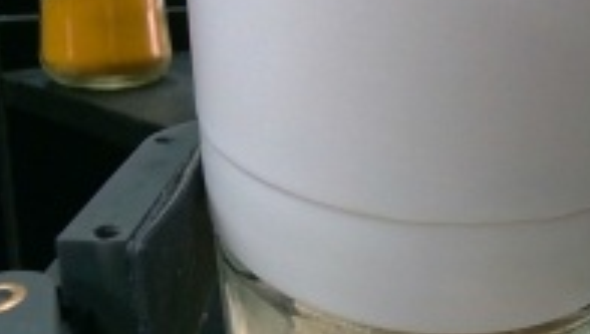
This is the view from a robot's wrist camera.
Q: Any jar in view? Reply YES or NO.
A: YES
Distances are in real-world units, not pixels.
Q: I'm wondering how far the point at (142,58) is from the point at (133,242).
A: About 236 millimeters.
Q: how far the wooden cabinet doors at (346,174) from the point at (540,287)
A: I don't see any wooden cabinet doors in this image.
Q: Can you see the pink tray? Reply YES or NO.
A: NO
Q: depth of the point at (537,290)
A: 68 millimeters or so.
